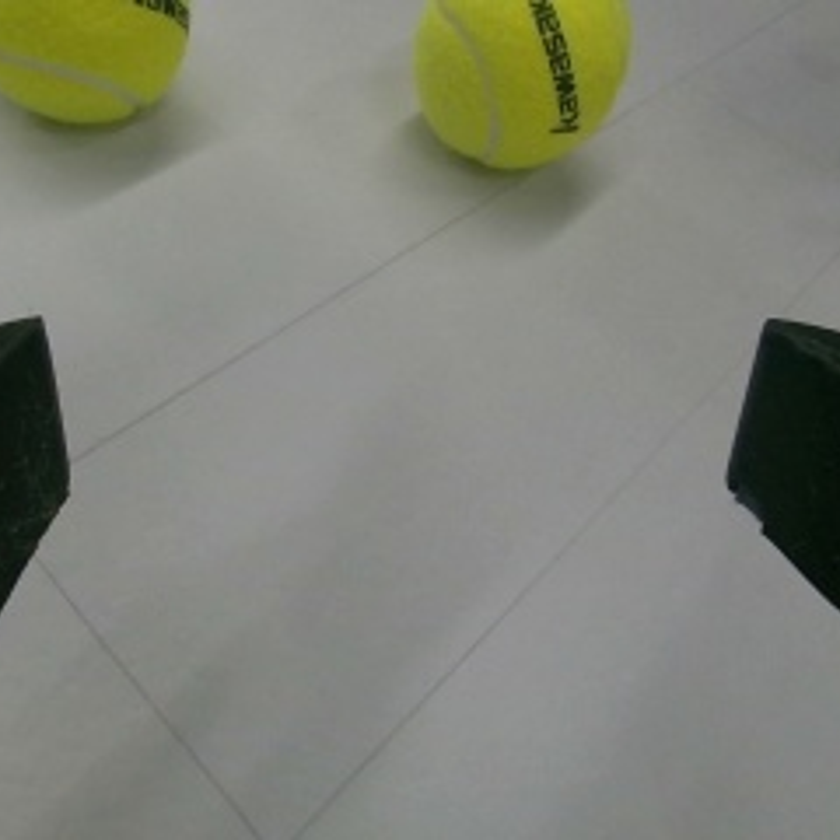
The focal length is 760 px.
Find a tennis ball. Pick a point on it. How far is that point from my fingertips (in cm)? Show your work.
Where the fingertips would meet: at (383, 387), depth ≈ 10.8 cm
Tennis ball: at (523, 61), depth ≈ 21.1 cm
Forward = object depth - fingertip depth = 21.1 - 10.8 = 10.3 cm
Right of the fingertips ≈ 4.4 cm
Down from the fingertips ≈ -9.6 cm
Total distance = sqrt(forward^2 + right^2 + down^2) = sqrt(10.3^2 + 4.4^2 + (-9.6)^2) = 14.8 cm
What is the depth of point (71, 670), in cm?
14.8
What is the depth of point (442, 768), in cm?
14.9
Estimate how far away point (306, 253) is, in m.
0.22
